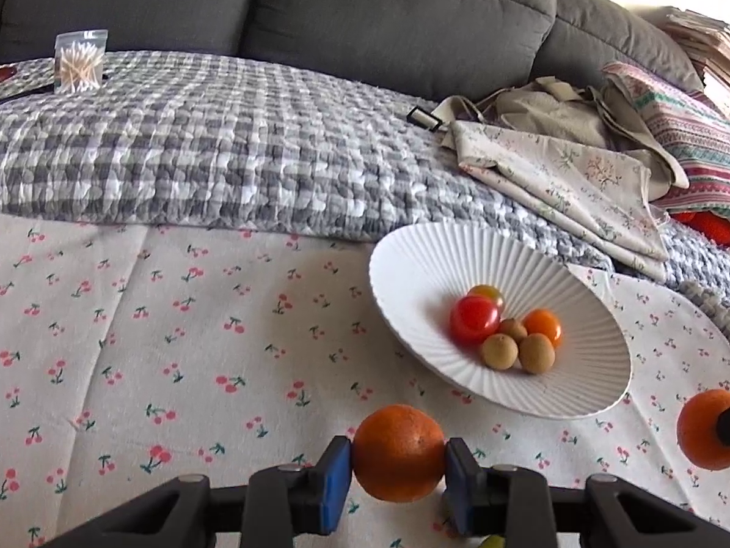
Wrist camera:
**Question:** Before the grasp: does the red tomato at (474, 317) fit within a 2 centimetres grip aperture?
**Answer:** no

**Question:** Q: distance between the white ribbed bowl at (423, 266) and the cherry-print cloth at (91, 366)? Answer in cm.
**Answer:** 25.8 centimetres

**Question:** Depth to the red tomato at (474, 317), please. Answer in cm.
**Answer:** 32.4 centimetres

**Question:** Which is nearer to us in this shot, the cherry-print cloth or the white ribbed bowl?
**Answer:** the cherry-print cloth

